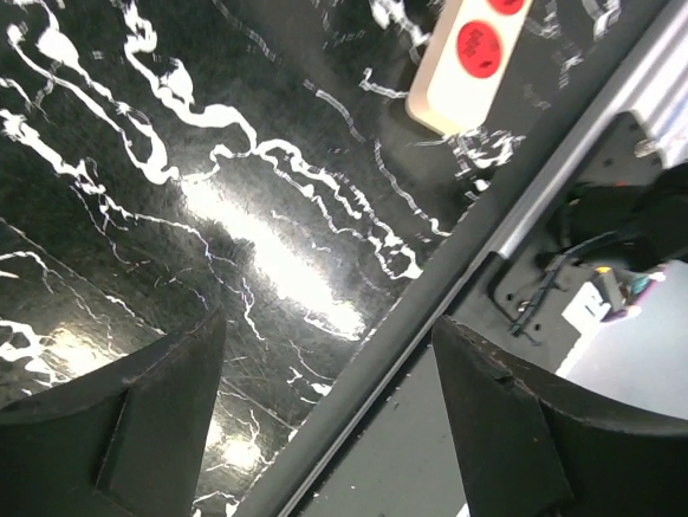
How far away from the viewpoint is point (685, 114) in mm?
415

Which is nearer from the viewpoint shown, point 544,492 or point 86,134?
point 544,492

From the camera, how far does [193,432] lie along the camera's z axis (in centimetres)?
11.5

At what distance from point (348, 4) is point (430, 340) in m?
0.238

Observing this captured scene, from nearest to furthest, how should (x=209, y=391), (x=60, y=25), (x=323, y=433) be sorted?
(x=209, y=391)
(x=60, y=25)
(x=323, y=433)

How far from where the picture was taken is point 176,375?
0.335 ft

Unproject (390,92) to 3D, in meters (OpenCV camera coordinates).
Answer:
(0.031, -0.111, 0.312)

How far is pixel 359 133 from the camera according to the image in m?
0.308

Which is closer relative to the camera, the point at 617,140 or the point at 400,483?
the point at 400,483

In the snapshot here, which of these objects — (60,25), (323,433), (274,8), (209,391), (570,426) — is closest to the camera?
(570,426)

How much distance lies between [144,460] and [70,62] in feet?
0.785

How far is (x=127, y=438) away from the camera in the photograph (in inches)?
3.08

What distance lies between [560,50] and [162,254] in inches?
13.01

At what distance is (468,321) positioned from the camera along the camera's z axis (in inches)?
13.97

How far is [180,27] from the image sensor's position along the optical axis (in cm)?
26.1

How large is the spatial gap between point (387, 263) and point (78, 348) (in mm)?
201

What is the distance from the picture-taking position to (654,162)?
39.8cm

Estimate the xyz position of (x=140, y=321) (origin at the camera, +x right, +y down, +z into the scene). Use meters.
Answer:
(-0.121, 0.037, 0.271)

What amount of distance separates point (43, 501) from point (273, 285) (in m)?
0.240

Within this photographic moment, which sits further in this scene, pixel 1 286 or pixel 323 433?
pixel 323 433

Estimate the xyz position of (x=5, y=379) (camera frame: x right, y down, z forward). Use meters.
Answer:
(-0.187, 0.067, 0.248)

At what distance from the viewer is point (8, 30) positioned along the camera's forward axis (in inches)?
9.16

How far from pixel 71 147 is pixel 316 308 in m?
0.172
